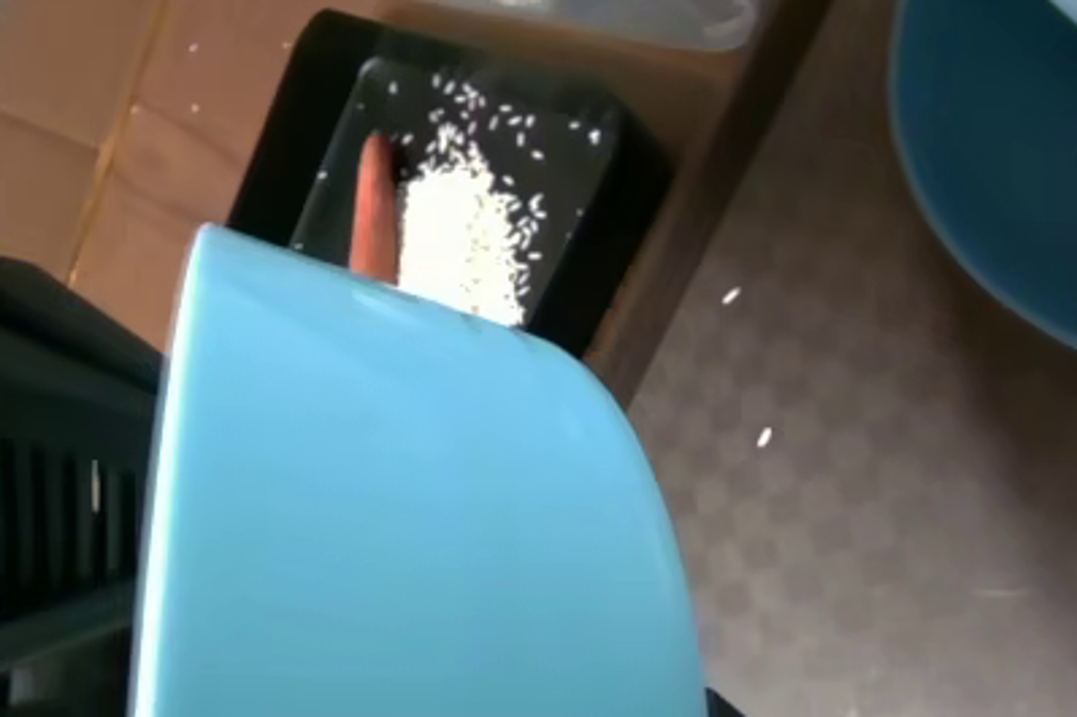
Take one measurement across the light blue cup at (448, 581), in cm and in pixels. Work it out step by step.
Actual span ≈ 4.5 cm
Opposite edges: (144, 581), (683, 581)
Apparent span = 683 - 144 = 539 px
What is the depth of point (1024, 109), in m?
0.236
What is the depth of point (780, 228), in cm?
30.1
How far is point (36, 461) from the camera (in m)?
0.139
